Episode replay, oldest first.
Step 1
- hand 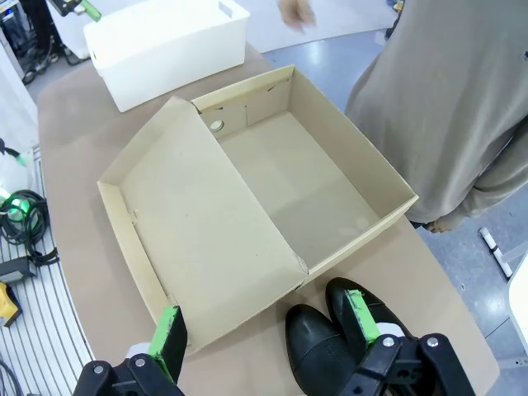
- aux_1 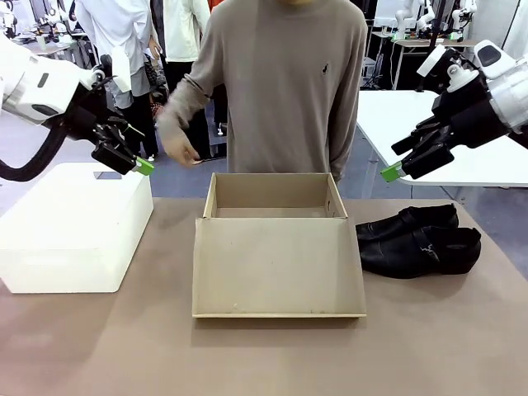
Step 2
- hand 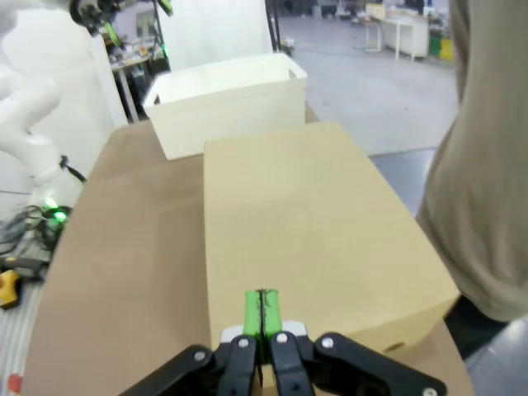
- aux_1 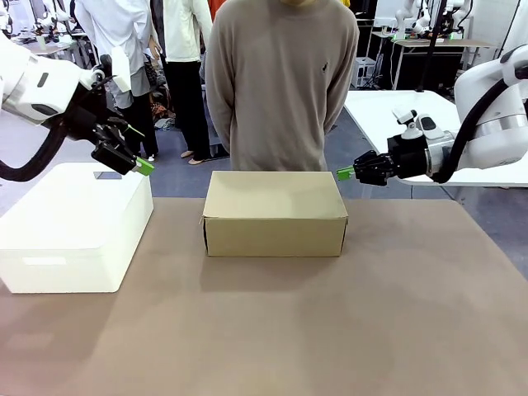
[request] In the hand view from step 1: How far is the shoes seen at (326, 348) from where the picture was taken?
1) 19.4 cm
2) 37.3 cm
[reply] 2)
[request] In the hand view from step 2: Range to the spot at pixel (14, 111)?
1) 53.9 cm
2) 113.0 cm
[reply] 1)
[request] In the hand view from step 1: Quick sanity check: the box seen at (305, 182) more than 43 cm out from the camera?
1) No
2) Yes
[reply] 2)
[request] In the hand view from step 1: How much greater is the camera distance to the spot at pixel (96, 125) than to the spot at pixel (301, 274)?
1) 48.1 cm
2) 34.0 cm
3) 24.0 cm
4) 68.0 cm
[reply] 3)
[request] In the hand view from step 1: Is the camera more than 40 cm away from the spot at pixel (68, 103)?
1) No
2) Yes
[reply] 2)
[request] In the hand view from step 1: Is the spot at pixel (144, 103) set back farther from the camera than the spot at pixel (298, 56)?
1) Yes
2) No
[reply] 2)
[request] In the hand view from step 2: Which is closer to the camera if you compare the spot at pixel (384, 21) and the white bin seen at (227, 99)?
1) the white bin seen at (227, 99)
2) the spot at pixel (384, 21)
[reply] 1)
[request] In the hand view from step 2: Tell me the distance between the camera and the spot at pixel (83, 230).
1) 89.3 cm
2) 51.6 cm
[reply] 2)
